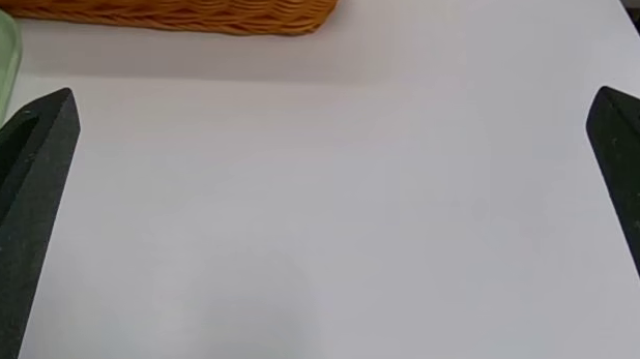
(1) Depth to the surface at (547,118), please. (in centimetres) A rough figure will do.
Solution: 41 cm.
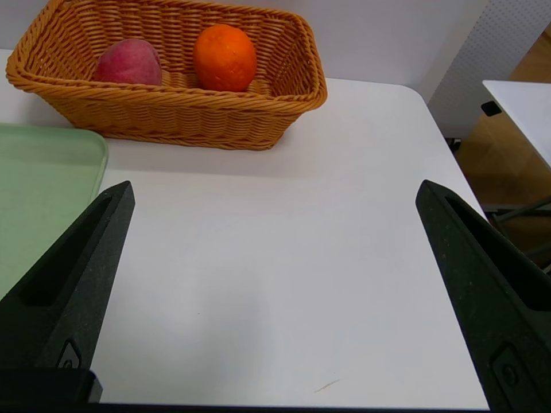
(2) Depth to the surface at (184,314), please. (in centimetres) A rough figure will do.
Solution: 28 cm.
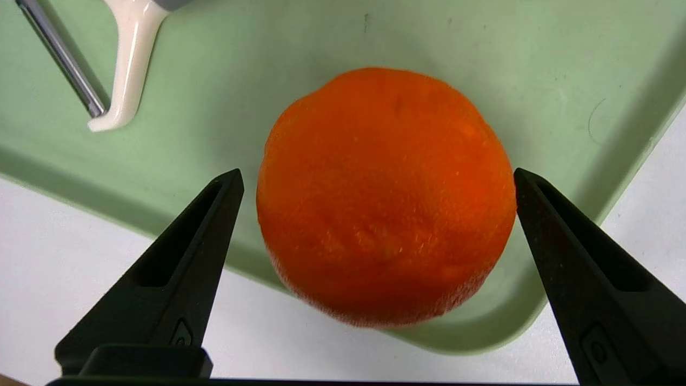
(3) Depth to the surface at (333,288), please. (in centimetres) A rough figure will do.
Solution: 9 cm.
